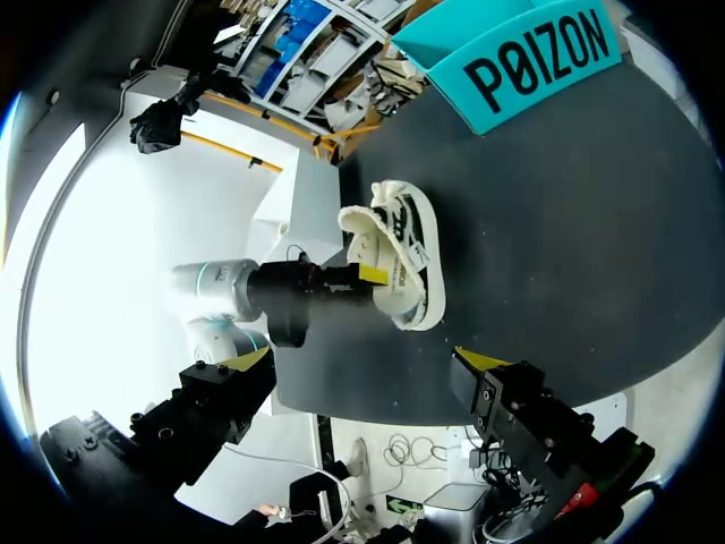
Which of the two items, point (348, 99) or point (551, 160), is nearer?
point (551, 160)

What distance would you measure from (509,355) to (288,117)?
2.606 meters

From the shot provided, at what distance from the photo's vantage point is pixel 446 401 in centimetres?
27.9

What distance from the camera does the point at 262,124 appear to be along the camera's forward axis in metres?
1.870

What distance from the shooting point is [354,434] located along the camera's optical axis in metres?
1.379

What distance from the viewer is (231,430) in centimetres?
6.7

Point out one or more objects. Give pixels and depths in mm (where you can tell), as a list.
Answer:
- teal shoebox (532, 51)
- shoe (414, 243): 326 mm

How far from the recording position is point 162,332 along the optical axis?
1.084 m

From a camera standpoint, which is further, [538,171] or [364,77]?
[364,77]

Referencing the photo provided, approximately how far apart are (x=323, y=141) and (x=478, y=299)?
225.1 cm

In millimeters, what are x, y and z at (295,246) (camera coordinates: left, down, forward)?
(155, -51, 519)

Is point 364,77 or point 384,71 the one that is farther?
point 364,77

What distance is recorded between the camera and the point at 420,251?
0.322 metres

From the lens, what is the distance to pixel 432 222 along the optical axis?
14.06 inches

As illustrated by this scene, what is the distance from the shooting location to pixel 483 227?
0.303 m

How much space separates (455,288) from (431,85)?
0.500 meters

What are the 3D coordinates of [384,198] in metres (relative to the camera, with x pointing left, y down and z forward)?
(-0.031, -0.110, 0.362)

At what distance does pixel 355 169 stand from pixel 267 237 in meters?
0.416
